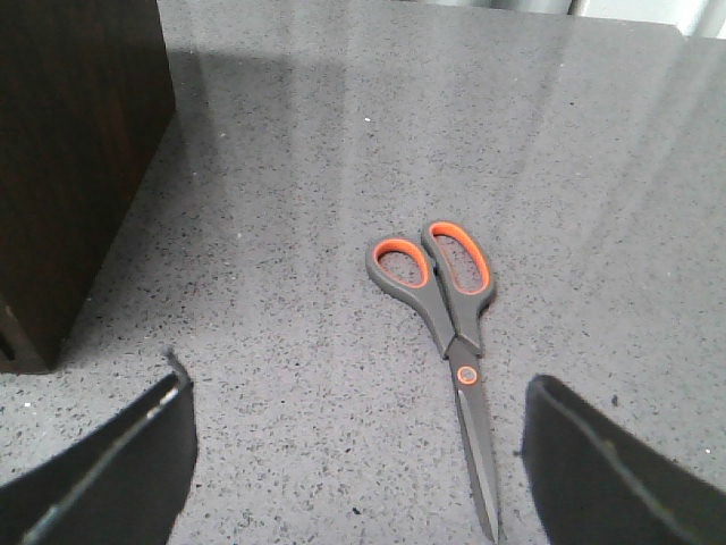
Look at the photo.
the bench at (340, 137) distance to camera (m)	0.451
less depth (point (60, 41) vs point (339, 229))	point (60, 41)
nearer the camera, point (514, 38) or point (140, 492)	point (140, 492)
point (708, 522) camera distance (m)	0.067
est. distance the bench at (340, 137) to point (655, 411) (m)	0.294
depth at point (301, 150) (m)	0.435
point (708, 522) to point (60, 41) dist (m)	0.309
